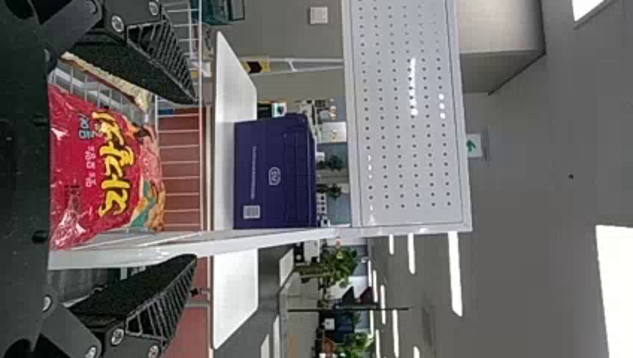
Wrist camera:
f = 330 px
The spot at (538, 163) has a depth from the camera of 230.7 centimeters.
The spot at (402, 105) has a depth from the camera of 52.4 centimeters.
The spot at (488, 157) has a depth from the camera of 300.2 centimeters.
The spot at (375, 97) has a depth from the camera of 52.9 centimeters.
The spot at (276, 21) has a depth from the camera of 232.8 centimeters.
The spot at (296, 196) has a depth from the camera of 132.6 centimeters.
